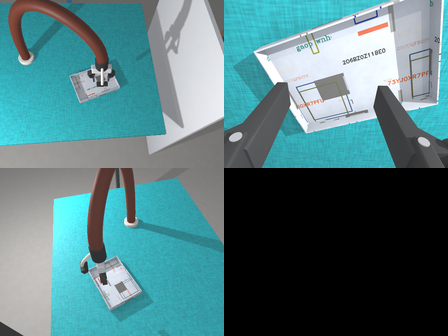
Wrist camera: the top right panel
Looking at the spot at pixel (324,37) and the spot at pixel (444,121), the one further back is the spot at pixel (444,121).
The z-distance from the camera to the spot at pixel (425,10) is 7.3 inches.
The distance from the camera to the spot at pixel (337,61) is 8.8 inches.
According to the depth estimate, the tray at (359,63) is 8.9 inches from the camera.
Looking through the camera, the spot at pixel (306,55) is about 8.6 inches away.
